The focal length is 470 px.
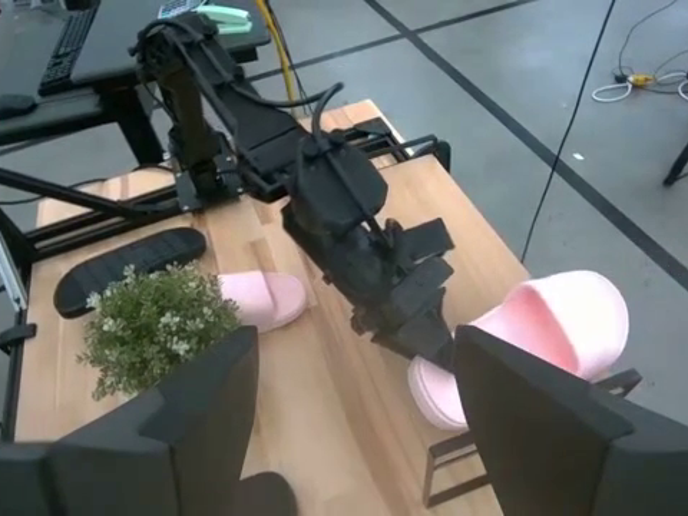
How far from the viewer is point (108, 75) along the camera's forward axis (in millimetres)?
1028

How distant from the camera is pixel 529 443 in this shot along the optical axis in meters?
0.08

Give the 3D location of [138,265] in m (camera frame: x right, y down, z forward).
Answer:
(-0.331, 0.013, 0.724)

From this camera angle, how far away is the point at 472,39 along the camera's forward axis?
2980mm

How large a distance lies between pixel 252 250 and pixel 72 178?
2.03 metres

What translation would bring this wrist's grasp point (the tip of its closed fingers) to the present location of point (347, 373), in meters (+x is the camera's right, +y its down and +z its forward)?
(0.000, 0.141, 0.536)

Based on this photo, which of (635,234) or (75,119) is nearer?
(75,119)

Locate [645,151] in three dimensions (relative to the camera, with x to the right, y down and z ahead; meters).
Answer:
(1.349, -0.479, 2.144)

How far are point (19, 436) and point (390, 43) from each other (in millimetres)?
3048

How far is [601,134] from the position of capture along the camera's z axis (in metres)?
2.25

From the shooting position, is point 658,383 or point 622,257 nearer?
point 658,383

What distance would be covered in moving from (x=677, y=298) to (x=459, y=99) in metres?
1.46

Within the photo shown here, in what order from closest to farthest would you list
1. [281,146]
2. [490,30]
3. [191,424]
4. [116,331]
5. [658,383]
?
1. [191,424]
2. [281,146]
3. [116,331]
4. [658,383]
5. [490,30]

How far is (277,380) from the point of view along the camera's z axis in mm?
646

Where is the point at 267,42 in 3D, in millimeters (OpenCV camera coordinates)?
(-178, -497, 1059)

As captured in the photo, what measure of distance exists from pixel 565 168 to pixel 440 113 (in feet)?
2.32

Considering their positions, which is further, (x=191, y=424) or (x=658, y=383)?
(x=658, y=383)

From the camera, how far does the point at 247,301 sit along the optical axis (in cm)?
67.4

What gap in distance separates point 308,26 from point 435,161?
10.308 ft

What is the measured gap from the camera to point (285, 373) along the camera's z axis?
0.65m

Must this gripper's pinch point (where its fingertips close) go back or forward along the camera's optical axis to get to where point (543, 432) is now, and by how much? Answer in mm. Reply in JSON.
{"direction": "back", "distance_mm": 36}

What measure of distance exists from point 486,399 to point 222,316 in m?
0.46

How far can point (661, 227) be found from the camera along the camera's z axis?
1850mm

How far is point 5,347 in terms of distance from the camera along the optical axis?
2.374 feet

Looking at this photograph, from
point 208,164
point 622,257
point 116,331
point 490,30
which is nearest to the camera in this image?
point 116,331

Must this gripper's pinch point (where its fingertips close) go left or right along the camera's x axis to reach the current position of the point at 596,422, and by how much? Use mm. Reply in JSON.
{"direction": "right", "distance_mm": 30}

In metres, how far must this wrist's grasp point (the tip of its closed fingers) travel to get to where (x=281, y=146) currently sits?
0.34
